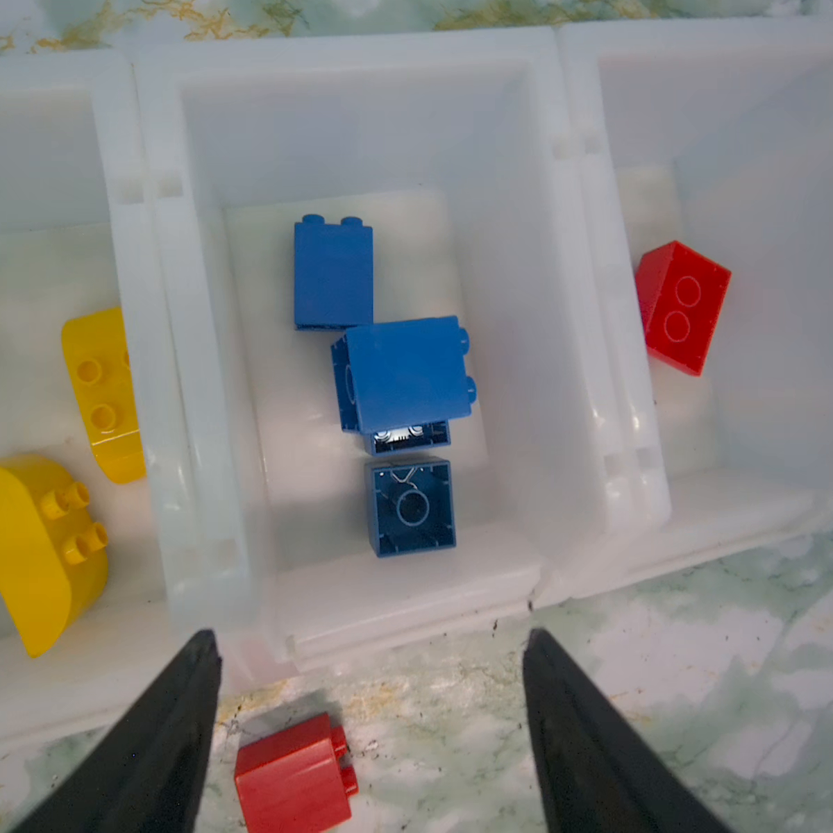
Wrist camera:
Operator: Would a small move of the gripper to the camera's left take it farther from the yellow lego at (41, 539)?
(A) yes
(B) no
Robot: B
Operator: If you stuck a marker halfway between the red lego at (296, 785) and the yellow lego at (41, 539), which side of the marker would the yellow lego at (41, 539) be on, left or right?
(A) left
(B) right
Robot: A
